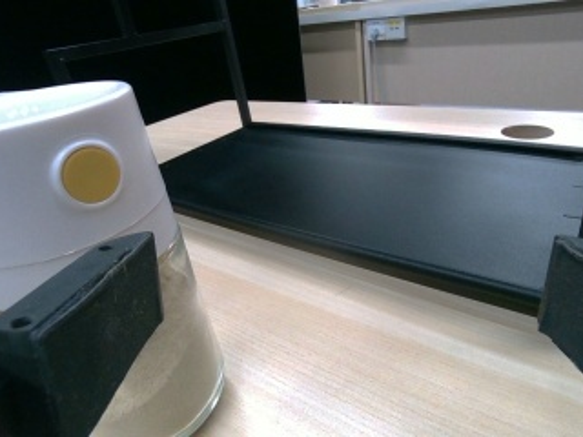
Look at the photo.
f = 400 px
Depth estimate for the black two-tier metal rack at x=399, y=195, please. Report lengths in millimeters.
Estimated at 299 millimeters.
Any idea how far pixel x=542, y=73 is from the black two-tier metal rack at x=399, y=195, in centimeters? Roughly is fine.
roughly 136 centimeters
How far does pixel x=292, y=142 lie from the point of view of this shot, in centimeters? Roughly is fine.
Roughly 44 centimeters from the viewpoint.
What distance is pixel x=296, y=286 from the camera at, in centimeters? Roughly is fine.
Somewhere near 24 centimeters.
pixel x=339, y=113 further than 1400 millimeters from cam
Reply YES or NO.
NO
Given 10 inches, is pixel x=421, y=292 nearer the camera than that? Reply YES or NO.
YES
